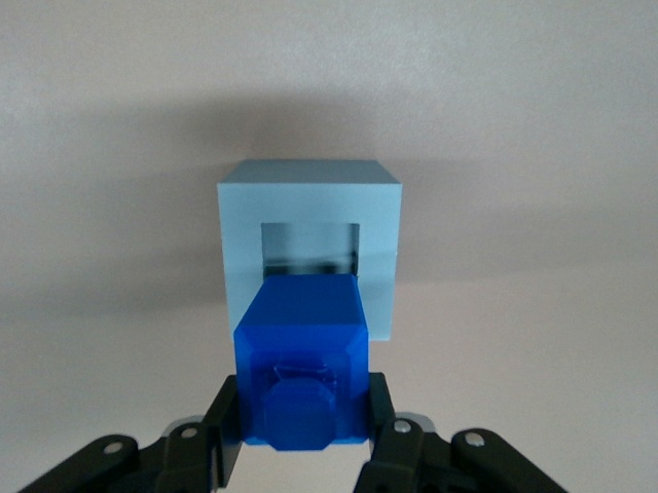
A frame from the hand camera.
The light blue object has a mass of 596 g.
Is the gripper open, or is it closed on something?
Closed on a dark blue object
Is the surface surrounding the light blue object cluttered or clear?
Clear
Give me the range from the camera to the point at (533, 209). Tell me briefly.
That's 11.3 in.
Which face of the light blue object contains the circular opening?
The visible opening in the light blue object is square-edged, not circular.
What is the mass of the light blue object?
596 g
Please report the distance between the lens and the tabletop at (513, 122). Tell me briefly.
Depth: 10.5 in.
